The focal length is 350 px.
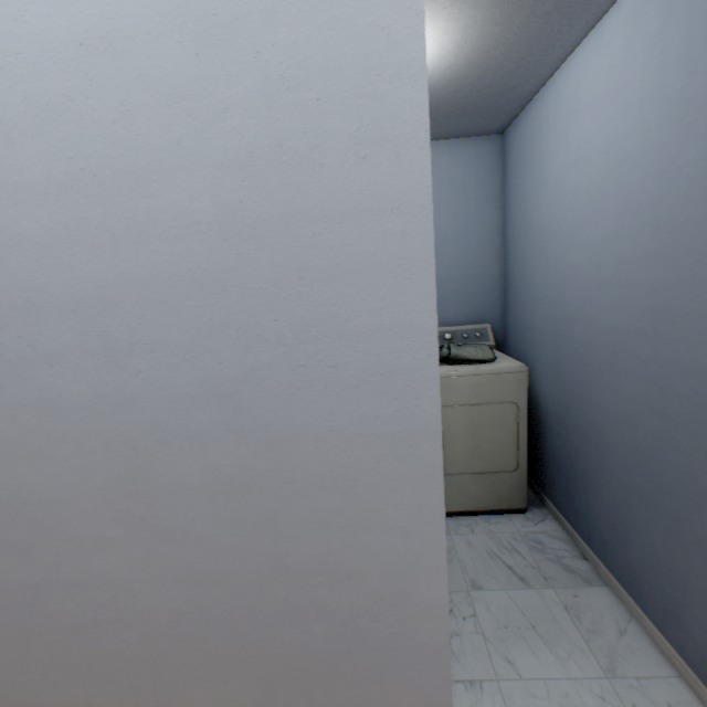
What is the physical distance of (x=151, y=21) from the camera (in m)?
0.55

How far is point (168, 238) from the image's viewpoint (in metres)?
0.61

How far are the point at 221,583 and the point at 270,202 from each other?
75cm

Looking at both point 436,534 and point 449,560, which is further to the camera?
point 449,560

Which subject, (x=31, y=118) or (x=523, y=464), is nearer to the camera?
(x=31, y=118)

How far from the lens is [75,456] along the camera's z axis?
2.27ft

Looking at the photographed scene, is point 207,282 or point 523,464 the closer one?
point 207,282

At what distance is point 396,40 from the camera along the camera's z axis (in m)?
0.54

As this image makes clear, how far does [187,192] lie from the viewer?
0.59 metres

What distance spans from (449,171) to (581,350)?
5.37 ft

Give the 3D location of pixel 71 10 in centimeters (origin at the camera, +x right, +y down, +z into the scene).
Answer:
(-44, -53, 55)

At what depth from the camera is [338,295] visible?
0.61 meters

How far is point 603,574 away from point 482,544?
0.57 m

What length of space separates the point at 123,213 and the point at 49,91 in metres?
0.21

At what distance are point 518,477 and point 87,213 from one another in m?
2.42

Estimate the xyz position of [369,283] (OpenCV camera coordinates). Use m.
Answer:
(0.03, -0.12, 0.61)

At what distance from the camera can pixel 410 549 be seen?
696 mm

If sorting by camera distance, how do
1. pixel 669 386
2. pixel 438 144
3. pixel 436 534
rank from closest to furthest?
pixel 436 534 < pixel 669 386 < pixel 438 144

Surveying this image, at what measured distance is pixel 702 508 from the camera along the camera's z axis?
1.16 meters

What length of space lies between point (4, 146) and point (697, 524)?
205 centimetres

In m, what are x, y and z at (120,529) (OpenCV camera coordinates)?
(-0.47, 0.36, 0.72)

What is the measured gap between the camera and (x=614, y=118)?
4.68 ft

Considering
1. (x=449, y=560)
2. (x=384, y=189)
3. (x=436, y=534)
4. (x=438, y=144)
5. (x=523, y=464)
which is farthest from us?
(x=438, y=144)
